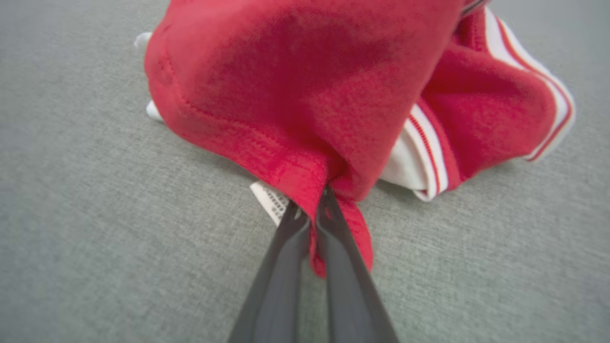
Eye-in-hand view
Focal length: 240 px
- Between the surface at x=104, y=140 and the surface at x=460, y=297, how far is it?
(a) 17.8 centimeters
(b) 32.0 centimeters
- (a) 17.8 centimeters
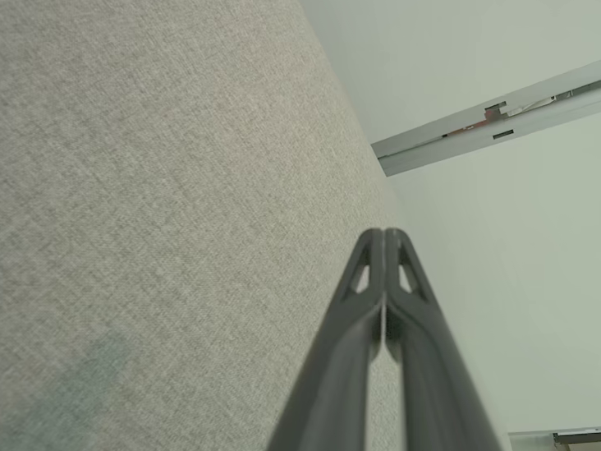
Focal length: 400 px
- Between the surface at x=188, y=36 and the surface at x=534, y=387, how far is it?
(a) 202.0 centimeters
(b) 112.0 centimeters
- (b) 112.0 centimeters
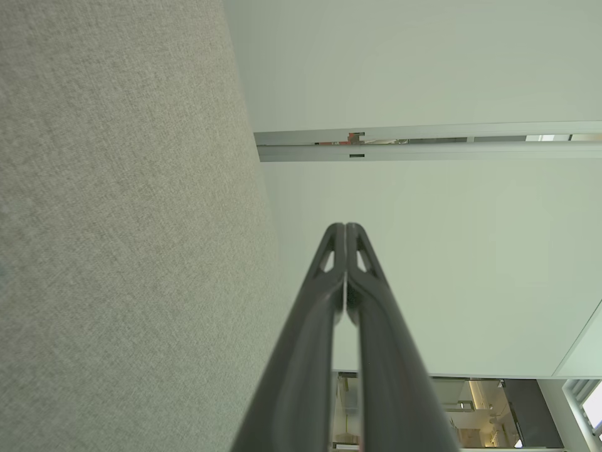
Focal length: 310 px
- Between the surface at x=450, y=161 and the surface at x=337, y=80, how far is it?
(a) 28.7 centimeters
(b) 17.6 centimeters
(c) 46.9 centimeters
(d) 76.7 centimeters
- (a) 28.7 centimeters
